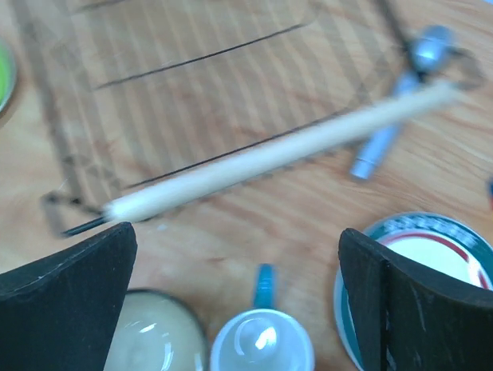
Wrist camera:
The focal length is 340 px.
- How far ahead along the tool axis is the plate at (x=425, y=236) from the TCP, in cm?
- around 12.7 centimetres
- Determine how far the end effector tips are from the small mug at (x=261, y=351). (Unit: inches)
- around 8.1 inches
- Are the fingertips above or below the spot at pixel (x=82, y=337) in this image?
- above
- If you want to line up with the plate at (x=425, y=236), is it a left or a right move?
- right
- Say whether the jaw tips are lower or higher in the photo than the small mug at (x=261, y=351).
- higher
